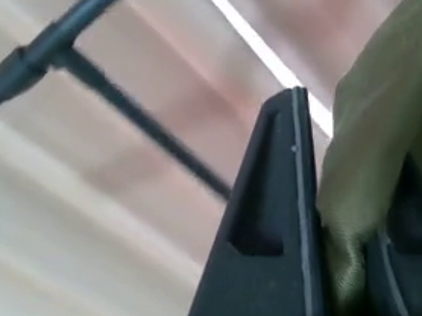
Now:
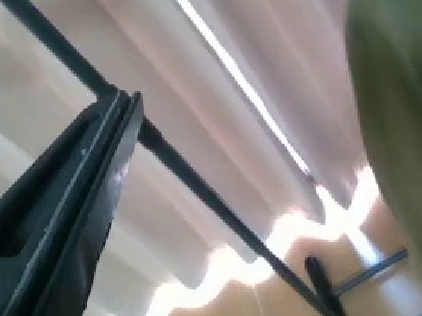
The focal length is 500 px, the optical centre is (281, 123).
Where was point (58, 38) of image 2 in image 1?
[190, 157]
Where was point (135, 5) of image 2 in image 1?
[254, 98]
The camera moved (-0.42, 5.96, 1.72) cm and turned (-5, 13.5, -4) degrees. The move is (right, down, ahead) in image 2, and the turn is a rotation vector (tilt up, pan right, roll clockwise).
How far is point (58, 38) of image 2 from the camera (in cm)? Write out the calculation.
Same point in image 1: (190, 157)
Lens distortion: small
With the camera's turn undone = (190, 157) rotated by (5, -13.5, 4) degrees = (60, 103)
Disparity in y = 103 - 38 = 65 px
Pixels from centre = 103 - 123 = -20 px
Depth = (focal length * move down - pixels from centre * move ahead) / disparity = (500 * 5.96 - (-20) * 1.72) / 65 = (2980 - (-34.4)) / 65 = 3014.4 / 65 = 46.4 cm
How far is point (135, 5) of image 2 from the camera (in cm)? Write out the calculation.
Same point in image 1: (254, 98)
Lens distortion: small
With the camera's turn undone = (254, 98) rotated by (5, -13.5, 4) degrees = (135, 46)
Disparity in y = 46 - 5 = 41 px
Pixels from centre = 46 - 123 = -77 px
Depth = (focal length * move down - pixels from centre * move ahead) / disparity = (500 * 5.96 - (-77) * 1.72) / 41 = (2980 - (-132.44)) / 41 = 3112.44 / 41 = 75.9 cm
